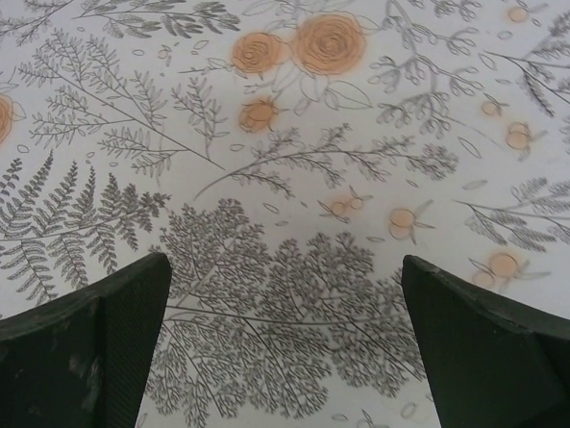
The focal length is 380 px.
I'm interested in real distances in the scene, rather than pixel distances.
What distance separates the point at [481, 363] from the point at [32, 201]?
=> About 0.234 m.
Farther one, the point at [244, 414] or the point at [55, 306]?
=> the point at [244, 414]
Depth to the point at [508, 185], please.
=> It's 0.175 m away.
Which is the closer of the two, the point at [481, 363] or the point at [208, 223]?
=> The point at [481, 363], by the look of it.
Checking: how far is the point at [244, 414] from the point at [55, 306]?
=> Somewhere around 0.109 m.
